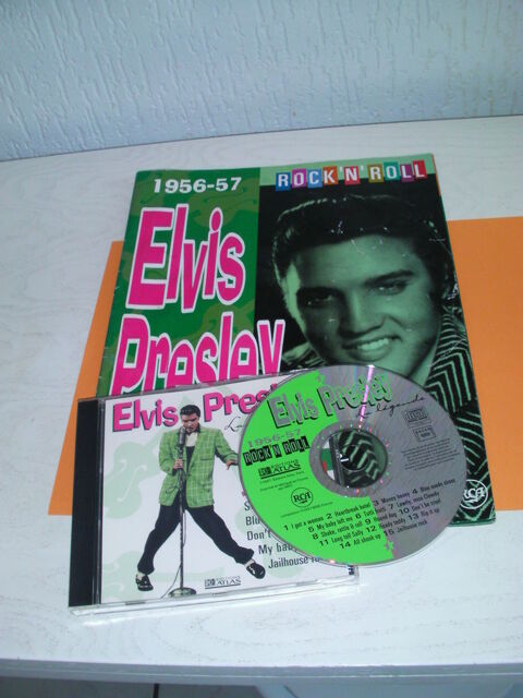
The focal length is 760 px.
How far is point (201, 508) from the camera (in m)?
0.41
